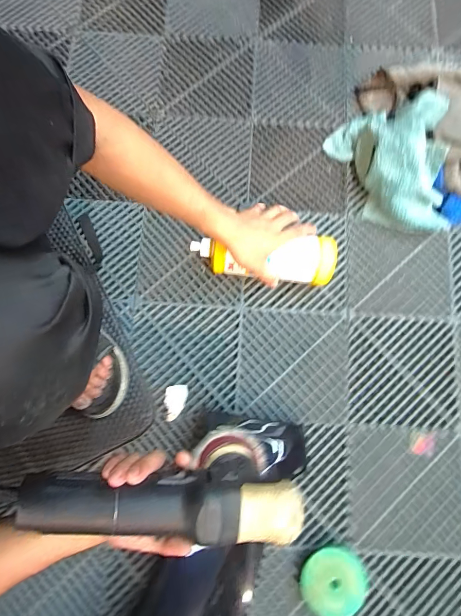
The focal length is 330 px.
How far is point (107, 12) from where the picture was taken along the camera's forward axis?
28.38 inches

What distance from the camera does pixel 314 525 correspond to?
540mm

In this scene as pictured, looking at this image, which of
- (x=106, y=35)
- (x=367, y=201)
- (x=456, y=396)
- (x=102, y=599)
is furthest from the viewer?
(x=106, y=35)

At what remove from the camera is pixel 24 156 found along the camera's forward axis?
0.211 metres

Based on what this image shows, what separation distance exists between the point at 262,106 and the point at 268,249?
0.369 m

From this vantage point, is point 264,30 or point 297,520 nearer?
point 297,520

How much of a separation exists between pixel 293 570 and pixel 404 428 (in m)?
0.300

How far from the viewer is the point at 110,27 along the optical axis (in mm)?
715

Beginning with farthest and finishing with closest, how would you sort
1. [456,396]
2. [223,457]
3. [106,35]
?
[106,35]
[456,396]
[223,457]

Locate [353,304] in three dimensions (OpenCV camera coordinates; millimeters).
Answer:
(229, -7, 613)

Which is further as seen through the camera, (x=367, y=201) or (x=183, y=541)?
(x=367, y=201)

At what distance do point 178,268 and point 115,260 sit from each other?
0.397ft

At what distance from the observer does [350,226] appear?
2.100 feet

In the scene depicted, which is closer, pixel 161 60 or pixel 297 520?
pixel 297 520

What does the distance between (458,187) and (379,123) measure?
0.610ft

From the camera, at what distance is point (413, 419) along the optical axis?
22.63 inches

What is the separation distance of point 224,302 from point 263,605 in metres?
0.496

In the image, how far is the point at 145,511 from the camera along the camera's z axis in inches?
13.68

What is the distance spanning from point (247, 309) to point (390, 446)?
345 millimetres

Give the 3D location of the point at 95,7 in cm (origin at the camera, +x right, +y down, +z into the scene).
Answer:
(-29.8, -66.3, 72.5)

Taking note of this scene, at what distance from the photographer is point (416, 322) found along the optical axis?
1.998 feet

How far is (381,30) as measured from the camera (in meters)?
0.717

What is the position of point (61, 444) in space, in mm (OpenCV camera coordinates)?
(-285, 230, 551)
